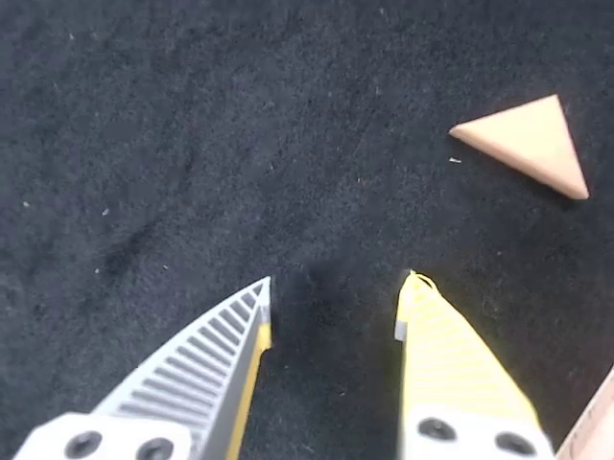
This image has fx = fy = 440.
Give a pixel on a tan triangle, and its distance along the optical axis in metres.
x=529, y=144, 0.138 metres
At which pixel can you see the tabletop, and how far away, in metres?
x=145, y=144, 0.141 metres
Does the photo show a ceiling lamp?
no
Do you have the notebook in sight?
no
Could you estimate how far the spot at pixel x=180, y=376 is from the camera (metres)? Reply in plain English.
0.088 metres, roughly.
